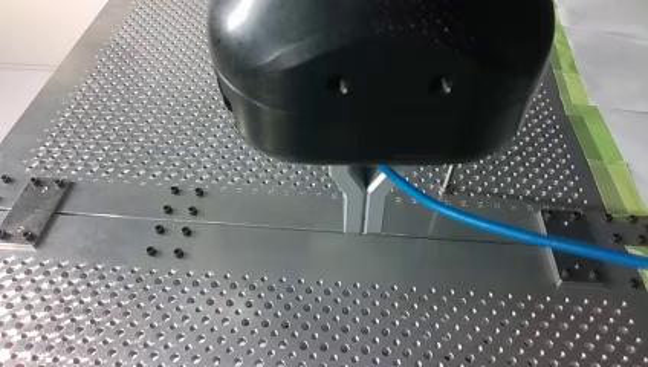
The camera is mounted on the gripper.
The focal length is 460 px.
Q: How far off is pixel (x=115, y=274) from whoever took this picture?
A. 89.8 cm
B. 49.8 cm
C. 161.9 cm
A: B
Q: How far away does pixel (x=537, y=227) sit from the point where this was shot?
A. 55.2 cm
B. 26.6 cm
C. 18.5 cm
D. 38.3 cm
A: A
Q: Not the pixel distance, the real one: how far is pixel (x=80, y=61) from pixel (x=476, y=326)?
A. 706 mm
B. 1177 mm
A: A
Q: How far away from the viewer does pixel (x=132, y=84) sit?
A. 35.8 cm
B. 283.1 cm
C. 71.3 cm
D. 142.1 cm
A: C
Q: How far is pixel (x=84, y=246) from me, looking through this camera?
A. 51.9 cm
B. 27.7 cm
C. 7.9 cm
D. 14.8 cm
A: A
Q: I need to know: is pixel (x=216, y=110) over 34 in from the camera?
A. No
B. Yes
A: A
